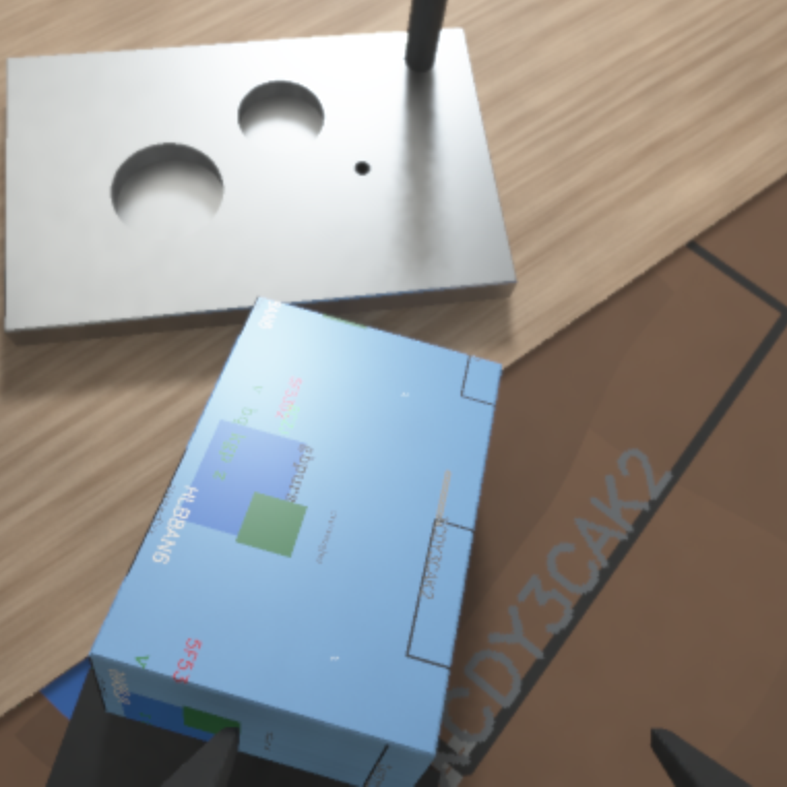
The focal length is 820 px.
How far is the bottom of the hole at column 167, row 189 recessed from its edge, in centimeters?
0.7
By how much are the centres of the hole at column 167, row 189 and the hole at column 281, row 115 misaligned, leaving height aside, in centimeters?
3.9
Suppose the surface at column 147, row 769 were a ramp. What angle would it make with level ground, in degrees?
0
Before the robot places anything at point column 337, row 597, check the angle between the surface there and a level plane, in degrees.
20
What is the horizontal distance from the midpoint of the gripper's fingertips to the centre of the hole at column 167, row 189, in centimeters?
14.9
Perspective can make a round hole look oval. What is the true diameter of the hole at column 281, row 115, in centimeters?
2.5
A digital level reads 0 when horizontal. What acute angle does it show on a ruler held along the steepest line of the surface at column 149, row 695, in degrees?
70
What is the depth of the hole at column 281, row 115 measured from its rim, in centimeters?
0.7
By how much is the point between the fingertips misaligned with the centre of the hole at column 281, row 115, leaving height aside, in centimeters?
16.4
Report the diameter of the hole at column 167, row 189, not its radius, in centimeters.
3.0
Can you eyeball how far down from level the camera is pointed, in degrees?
70
